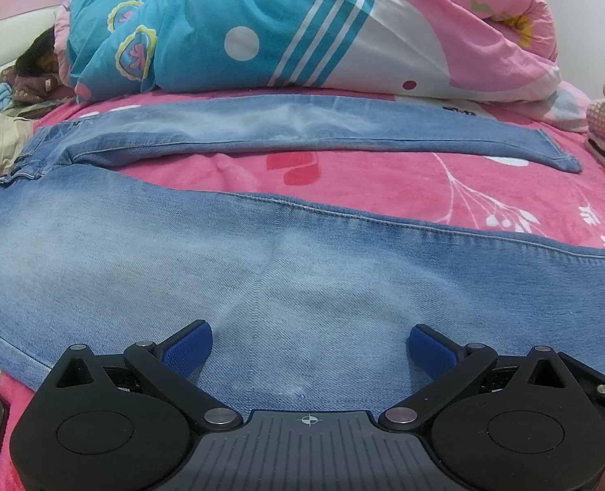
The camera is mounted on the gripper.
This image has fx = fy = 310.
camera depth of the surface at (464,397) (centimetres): 6.7
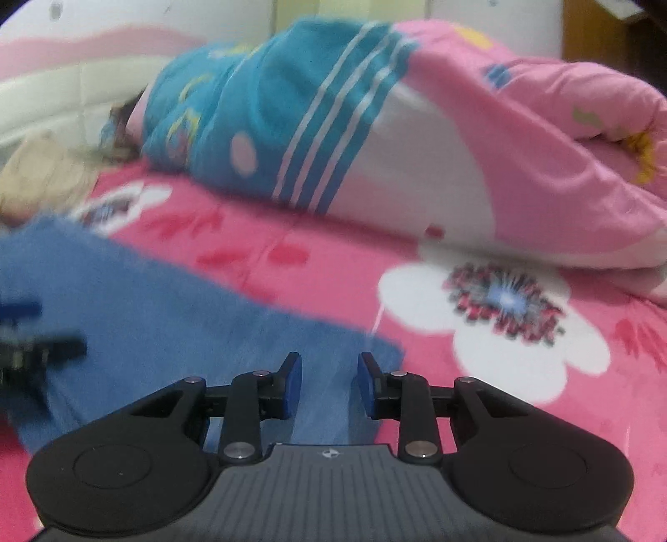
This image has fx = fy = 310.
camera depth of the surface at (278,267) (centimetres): 30.0
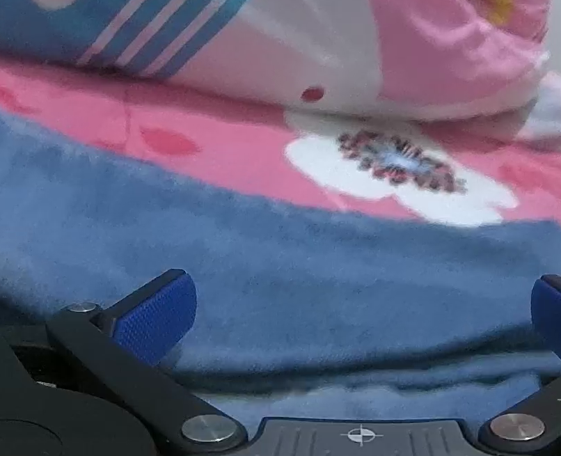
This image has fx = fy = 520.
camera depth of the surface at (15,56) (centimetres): 42.1
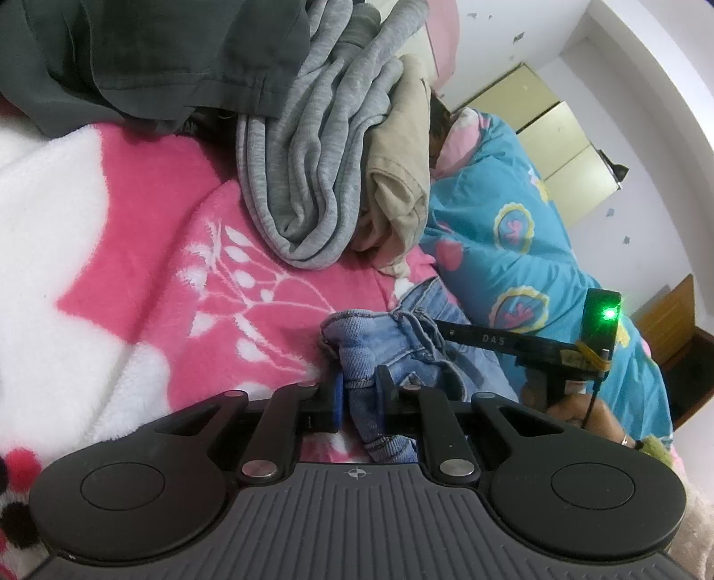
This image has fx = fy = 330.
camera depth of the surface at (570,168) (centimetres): 173.2
